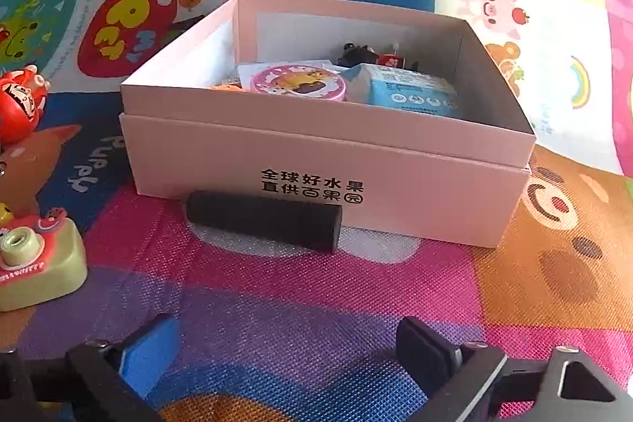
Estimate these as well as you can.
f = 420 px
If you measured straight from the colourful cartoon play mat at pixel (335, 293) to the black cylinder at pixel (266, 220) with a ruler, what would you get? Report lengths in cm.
4.6 centimetres
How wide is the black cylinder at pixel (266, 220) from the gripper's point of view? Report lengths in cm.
2.1 centimetres
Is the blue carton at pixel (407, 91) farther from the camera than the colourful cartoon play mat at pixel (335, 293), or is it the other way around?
the blue carton
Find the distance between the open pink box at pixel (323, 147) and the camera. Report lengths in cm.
18.1 centimetres
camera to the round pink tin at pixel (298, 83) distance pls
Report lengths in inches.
9.2 inches
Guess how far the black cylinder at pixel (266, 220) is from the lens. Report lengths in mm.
192 millimetres
